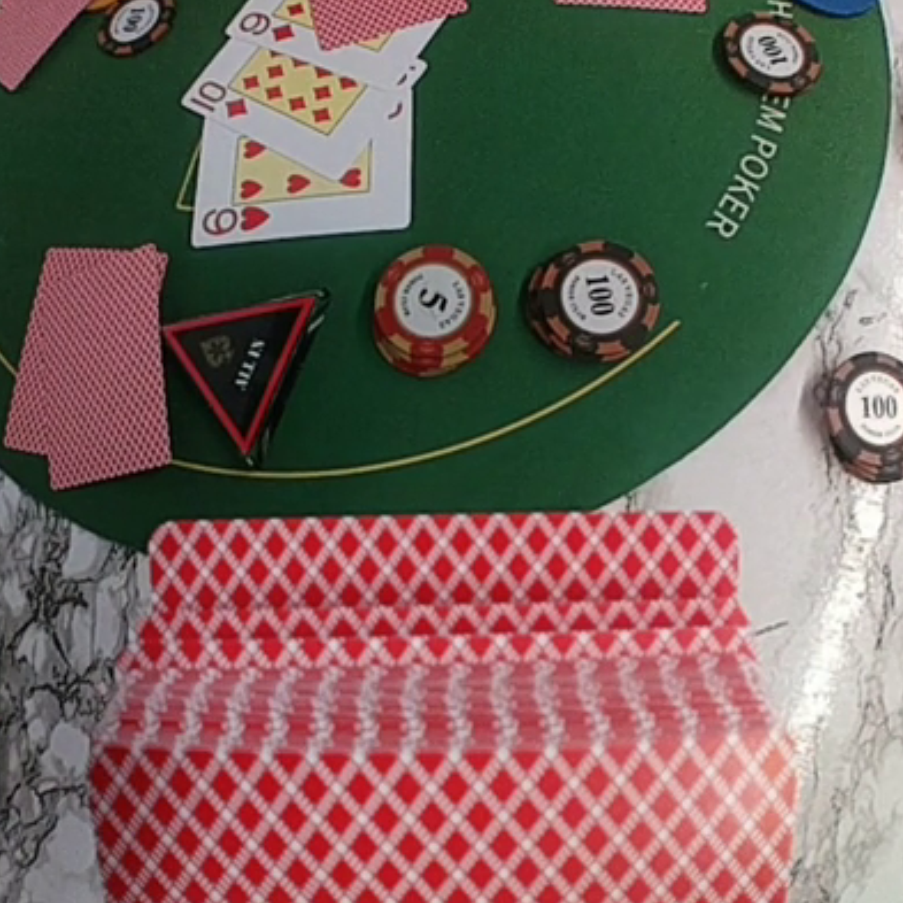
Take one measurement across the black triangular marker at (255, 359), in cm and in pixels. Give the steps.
Actual size ≈ 4.6 cm
Edges: (244, 309), (272, 432)
Size in pixels = √((272 - 244)² + (432 - 309)²) = 126 px
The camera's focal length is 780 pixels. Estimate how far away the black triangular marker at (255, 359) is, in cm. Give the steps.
Distance from the camera = focal length × actual size / size in pixels = 780 × 4.6 / 126 = 28.5 cm
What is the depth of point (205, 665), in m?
0.071
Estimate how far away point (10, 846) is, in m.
0.290
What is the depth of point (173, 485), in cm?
28.1
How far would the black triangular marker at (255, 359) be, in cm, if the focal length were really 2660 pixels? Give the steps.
Distance from the camera = focal length × actual size / size in pixels = 2660 × 4.6 / 126 = 97.1 cm
